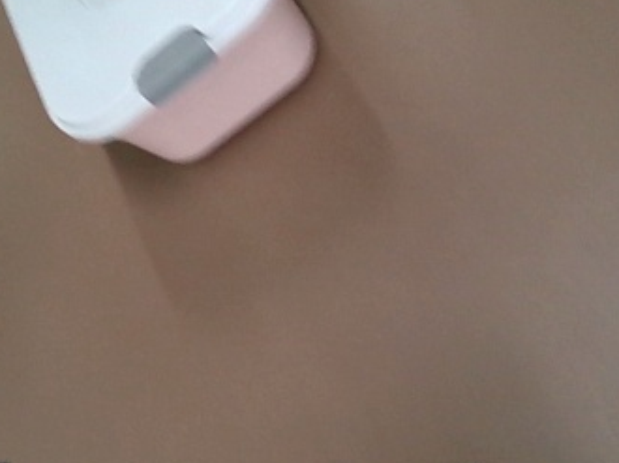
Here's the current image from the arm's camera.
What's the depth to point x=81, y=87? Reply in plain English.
Looks like 0.574 metres.
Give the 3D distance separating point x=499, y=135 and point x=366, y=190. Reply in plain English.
0.120 metres
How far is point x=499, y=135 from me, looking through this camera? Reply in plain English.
Looks like 0.600 metres.
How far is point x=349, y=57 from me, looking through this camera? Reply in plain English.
0.680 metres.
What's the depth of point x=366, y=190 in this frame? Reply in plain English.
Maybe 0.637 metres.
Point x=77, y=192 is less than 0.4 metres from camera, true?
Nope
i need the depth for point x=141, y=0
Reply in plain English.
0.568 metres, roughly.
